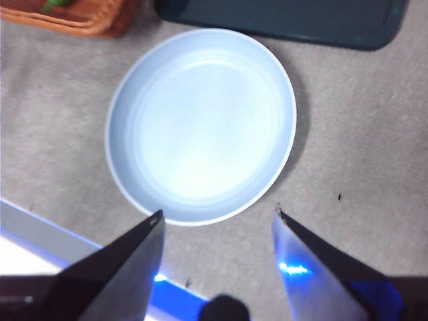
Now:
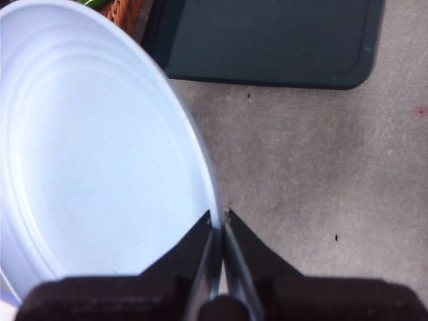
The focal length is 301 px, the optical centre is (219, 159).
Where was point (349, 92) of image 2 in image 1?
[371, 54]
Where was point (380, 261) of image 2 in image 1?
[381, 223]
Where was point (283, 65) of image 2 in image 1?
[306, 20]
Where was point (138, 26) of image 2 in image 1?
out of view
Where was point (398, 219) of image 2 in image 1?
[404, 183]
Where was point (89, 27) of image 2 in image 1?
out of view
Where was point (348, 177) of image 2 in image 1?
[359, 139]
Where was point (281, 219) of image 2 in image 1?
[286, 175]
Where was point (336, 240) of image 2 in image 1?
[339, 199]
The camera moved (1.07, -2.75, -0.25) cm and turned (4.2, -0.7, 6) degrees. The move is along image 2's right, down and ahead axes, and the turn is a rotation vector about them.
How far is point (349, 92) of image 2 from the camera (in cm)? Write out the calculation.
Same point in image 1: (371, 54)
Lens distortion: small
With the camera's turn undone = (371, 54) rotated by (-4.2, 0.7, -6) degrees = (361, 63)
Shift in y = 63 - 92 = -29 px
Pixels from centre = 63 - 159 = -96 px
Depth = (focal length × move down - pixels from centre × move ahead) / shift = (301 × (-2.75) - (-96) × (-0.25)) / (-29) = (-827.75 - 24) / (-29) = -851.75 / (-29) = 29.4 cm
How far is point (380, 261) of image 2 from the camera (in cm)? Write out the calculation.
Same point in image 1: (381, 223)
Lens distortion: small
With the camera's turn undone = (381, 223) rotated by (-4.2, 0.7, -6) degrees = (396, 229)
Shift in y = 229 - 261 = -32 px
Pixels from centre = 229 - 159 = 70 px
Depth = (focal length × move down - pixels from centre × move ahead) / shift = (301 × (-2.75) - 70 × (-0.25)) / (-32) = (-827.75 - (-17.5)) / (-32) = -810.25 / (-32) = 25.3 cm
